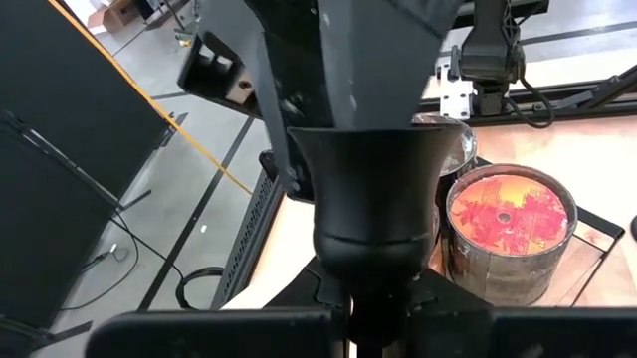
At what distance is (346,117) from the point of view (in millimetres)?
59

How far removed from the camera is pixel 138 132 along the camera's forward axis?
2561mm

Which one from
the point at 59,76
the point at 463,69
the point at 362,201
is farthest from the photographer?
the point at 59,76

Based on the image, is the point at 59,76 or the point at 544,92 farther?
the point at 59,76

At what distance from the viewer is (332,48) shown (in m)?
0.061

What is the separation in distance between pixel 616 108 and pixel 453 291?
2.043ft

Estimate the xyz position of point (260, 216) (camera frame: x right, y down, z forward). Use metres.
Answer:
(-0.110, 0.062, 0.586)

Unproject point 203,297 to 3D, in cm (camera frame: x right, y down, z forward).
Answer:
(-56.2, 55.3, 153.6)

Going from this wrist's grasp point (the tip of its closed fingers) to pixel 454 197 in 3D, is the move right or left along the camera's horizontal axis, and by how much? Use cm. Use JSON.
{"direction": "right", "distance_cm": 8.6}

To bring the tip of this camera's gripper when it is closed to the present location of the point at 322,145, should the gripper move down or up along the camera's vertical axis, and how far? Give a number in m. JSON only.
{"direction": "up", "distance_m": 0.026}

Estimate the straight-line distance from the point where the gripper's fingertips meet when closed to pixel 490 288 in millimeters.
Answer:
171

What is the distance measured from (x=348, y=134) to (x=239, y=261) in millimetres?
512

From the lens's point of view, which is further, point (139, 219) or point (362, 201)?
point (139, 219)

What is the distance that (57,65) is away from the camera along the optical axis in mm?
2000

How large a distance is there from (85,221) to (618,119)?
2525 mm

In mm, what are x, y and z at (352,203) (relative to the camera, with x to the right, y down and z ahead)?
(7, 4, 67)

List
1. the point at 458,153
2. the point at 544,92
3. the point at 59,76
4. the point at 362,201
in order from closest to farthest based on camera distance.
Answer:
the point at 362,201, the point at 458,153, the point at 544,92, the point at 59,76

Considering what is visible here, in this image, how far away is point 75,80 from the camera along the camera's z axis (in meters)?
2.100

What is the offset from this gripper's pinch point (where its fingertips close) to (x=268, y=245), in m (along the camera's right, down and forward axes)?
(-0.100, 0.088, 0.441)

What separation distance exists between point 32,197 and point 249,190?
118.0 cm

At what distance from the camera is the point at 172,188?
2.256m

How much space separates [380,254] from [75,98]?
104.17 inches

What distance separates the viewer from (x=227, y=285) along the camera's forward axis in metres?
0.508

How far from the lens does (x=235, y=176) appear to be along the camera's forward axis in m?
2.109

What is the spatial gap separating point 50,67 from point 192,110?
1132 millimetres

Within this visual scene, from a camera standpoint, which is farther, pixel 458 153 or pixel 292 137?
pixel 458 153

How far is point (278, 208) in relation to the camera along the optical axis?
1.966ft
